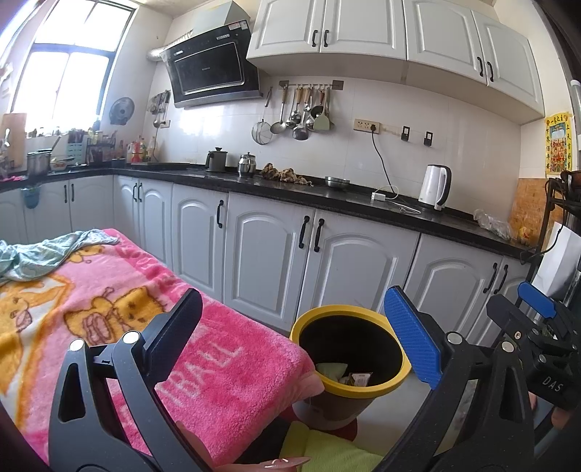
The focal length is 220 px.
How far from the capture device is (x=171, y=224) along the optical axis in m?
1.13

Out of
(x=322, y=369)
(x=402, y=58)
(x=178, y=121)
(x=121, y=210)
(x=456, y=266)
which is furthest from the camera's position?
(x=178, y=121)

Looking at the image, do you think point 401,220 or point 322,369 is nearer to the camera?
point 322,369

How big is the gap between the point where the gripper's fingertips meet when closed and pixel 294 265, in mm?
762

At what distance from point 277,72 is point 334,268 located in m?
1.27

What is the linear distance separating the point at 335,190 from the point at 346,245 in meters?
0.42

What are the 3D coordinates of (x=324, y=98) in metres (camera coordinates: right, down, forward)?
(0.210, -0.815, 1.190)

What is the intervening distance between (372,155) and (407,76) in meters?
0.54

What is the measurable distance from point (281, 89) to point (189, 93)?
80.9cm

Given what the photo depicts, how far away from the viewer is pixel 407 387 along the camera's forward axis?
67.4cm

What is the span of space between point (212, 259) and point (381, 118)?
121.6 centimetres

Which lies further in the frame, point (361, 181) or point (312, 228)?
point (361, 181)

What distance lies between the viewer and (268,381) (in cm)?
24.6

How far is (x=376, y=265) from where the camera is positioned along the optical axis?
0.76 metres

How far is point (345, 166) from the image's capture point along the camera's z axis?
1253 mm

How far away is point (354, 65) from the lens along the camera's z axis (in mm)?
948

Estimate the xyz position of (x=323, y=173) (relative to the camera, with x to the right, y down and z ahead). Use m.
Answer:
(0.197, -0.347, 1.311)

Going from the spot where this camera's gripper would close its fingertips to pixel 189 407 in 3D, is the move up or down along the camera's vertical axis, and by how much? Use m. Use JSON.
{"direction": "down", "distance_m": 0.171}

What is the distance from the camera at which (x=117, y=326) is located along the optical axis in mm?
259

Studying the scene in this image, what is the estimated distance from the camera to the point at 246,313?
41.26 inches

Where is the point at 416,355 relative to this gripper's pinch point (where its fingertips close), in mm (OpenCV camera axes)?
(52, 16, -60)

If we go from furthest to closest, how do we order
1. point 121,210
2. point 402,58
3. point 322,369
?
1. point 121,210
2. point 402,58
3. point 322,369

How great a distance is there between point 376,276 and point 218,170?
1220 mm

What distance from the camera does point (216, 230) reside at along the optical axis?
1.00 metres

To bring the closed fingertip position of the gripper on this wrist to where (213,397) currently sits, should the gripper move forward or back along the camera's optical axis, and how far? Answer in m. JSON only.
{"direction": "forward", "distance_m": 0.073}

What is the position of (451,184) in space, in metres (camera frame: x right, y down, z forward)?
(0.932, -0.266, 1.028)

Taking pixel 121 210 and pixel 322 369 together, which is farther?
pixel 121 210
